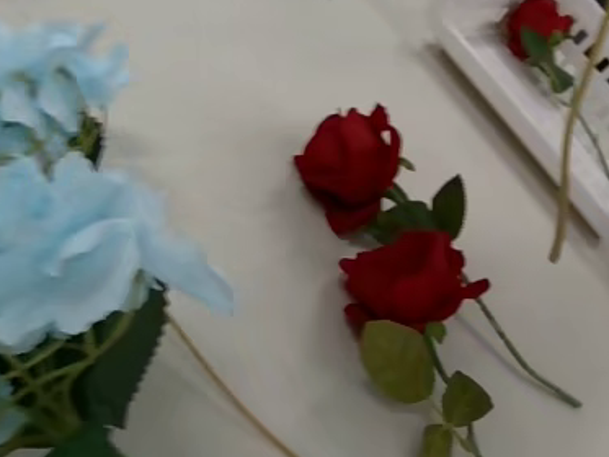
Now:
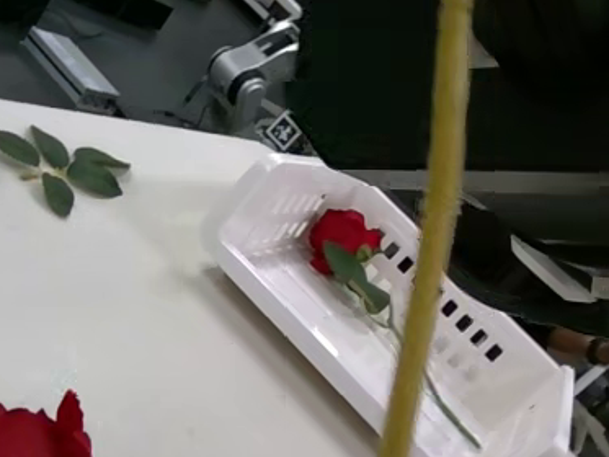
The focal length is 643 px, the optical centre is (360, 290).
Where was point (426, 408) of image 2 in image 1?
[596, 173]
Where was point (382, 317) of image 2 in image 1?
[566, 96]
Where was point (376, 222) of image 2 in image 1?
[568, 9]
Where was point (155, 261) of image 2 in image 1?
[392, 35]
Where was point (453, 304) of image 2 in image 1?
out of view
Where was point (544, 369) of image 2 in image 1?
out of view
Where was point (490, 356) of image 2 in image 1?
out of view
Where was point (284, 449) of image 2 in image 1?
[487, 181]
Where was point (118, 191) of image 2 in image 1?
out of view
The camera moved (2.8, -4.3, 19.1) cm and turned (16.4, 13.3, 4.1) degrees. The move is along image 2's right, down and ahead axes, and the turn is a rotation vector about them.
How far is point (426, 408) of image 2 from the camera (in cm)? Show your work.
Match in image 1: (596, 173)
Lens distortion: small
Corrected for the turn = (596, 173) rotated by (-16.4, -13.3, -4.1) degrees = (433, 350)
Shift in y = 350 - 408 = -58 px
Pixels from centre = 350 - 290 = 60 px
Depth = (focal length * move down - pixels from centre * move ahead) / shift = (643 * (-4.3) - 60 * 19.1) / (-58) = (-2764.9 - 1146) / (-58) = -3910.9 / (-58) = 67.4 cm
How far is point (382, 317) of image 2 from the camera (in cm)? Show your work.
Match in image 1: (566, 96)
Lens distortion: small
Corrected for the turn = (566, 96) rotated by (-16.4, -13.3, -4.1) degrees = (397, 282)
Shift in y = 282 - 317 = -35 px
Pixels from centre = 282 - 290 = -8 px
Depth = (focal length * move down - pixels from centre * move ahead) / shift = (643 * (-4.3) - (-8) * 19.1) / (-35) = (-2764.9 - (-152.8)) / (-35) = -2612.1 / (-35) = 74.6 cm
